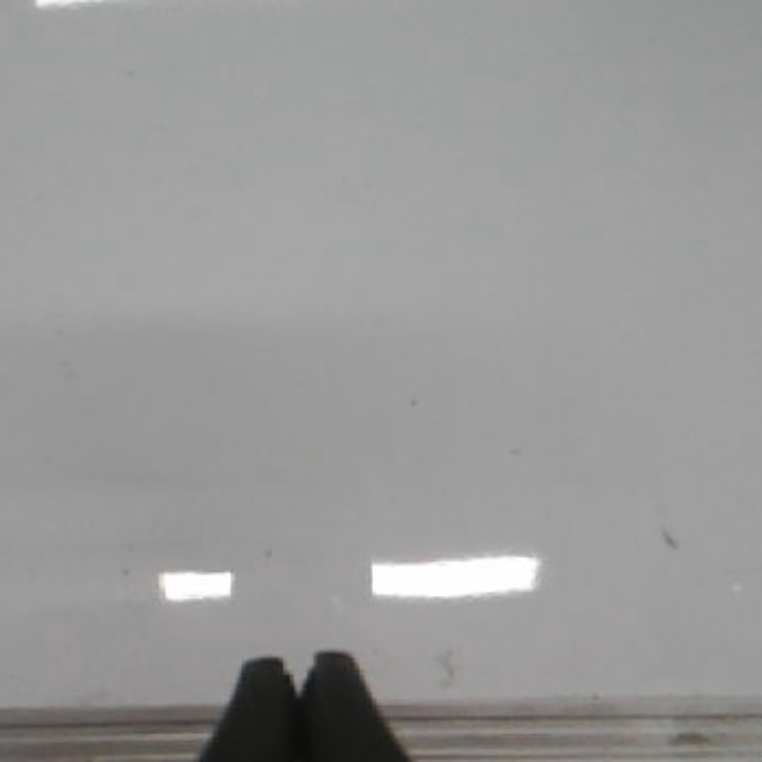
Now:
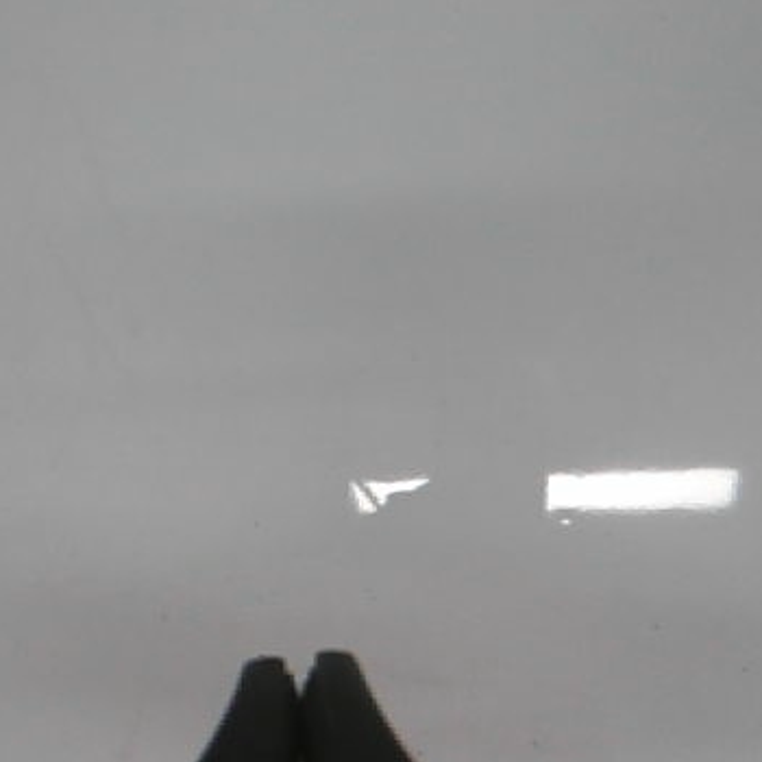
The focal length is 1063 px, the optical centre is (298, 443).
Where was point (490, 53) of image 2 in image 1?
out of view
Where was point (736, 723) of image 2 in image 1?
[508, 521]
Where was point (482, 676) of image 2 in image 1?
[209, 471]
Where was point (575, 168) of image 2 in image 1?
out of view
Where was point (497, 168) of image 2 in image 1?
out of view
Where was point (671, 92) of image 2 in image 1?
out of view
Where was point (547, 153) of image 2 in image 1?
out of view
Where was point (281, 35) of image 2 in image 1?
out of view
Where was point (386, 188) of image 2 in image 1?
out of view
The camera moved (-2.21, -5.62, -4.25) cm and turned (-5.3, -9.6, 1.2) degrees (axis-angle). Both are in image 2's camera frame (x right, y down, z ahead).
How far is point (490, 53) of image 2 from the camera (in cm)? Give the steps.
In image 1: out of view, so can't triangulate
Depth by eye ≈ 20.0 cm
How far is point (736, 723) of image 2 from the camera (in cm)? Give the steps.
In image 1: (508, 521)
Lens distortion: small
With the camera's turn undone = (508, 521) rotated by (5.3, 9.6, -1.2) degrees = (701, 417)
Shift in y = 417 - 723 = -306 px
Pixels from centre = 417 - 443 = -26 px
Depth = (focal length × move down - pixels from centre × move ahead) / shift = (1063 × (-5.62) - (-26) × (-4.25)) / (-306) = (-5974.06 - 110.5) / (-306) = -6084.56 / (-306) = 19.9 cm
